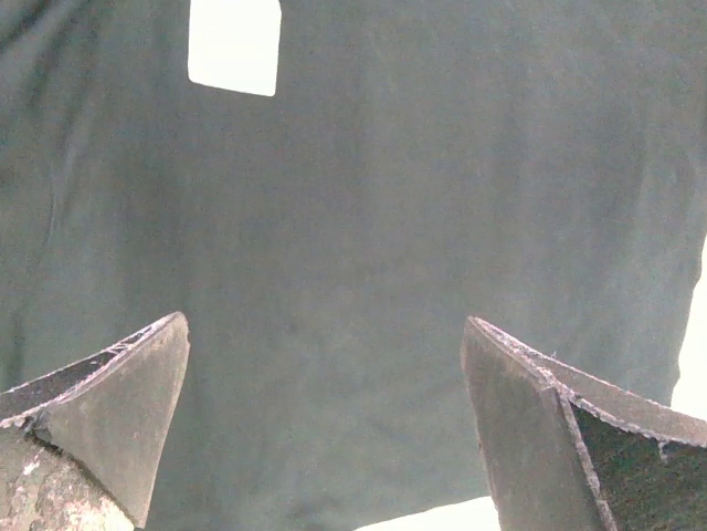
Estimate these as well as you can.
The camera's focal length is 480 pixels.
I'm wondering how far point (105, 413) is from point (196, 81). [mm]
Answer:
219 mm
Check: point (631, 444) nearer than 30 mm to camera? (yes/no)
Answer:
no
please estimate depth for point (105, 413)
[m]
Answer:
0.090 m
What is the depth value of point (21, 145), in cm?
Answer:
23.0 cm
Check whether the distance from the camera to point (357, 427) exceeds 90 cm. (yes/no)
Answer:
no
